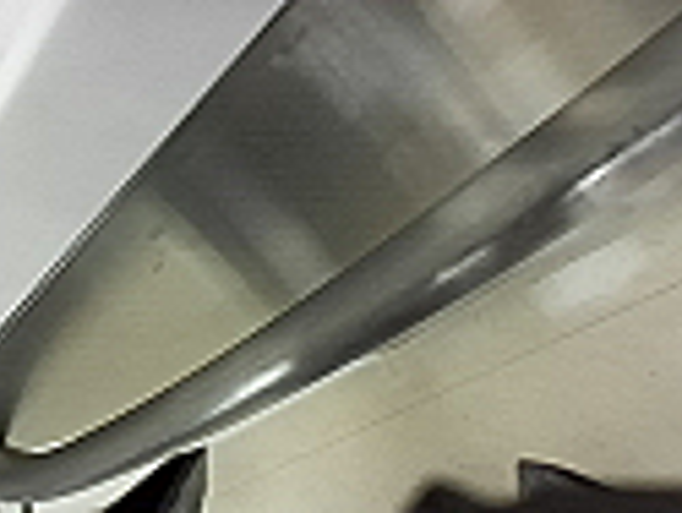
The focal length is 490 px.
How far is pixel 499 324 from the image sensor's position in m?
0.878

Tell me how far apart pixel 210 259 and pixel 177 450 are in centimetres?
7.6

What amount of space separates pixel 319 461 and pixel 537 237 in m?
1.038

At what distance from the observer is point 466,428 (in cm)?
89.5

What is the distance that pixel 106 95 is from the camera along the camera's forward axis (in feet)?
0.303

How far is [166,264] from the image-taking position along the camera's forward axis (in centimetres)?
14.8

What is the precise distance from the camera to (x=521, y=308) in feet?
2.818

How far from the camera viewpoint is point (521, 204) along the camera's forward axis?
11.9 cm

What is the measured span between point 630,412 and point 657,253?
24.0cm

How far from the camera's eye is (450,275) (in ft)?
0.420

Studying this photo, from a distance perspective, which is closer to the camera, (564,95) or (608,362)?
(564,95)

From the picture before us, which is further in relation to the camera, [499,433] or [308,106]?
[499,433]

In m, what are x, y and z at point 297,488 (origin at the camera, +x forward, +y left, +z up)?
(1.082, 0.098, -0.514)

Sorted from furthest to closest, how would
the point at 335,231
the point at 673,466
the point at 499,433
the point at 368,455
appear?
1. the point at 368,455
2. the point at 499,433
3. the point at 673,466
4. the point at 335,231

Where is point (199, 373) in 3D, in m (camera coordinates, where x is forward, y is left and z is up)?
(0.172, 0.051, -0.042)

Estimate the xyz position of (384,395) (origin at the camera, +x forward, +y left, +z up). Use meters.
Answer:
(0.988, -0.085, -0.277)

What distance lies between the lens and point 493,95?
131mm

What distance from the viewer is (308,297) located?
0.497 ft

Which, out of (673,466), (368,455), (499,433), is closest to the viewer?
(673,466)

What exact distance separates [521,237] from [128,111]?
9.3 centimetres

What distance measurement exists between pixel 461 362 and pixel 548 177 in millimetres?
835

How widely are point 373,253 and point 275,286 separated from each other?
50 millimetres

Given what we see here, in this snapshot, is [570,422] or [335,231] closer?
[335,231]
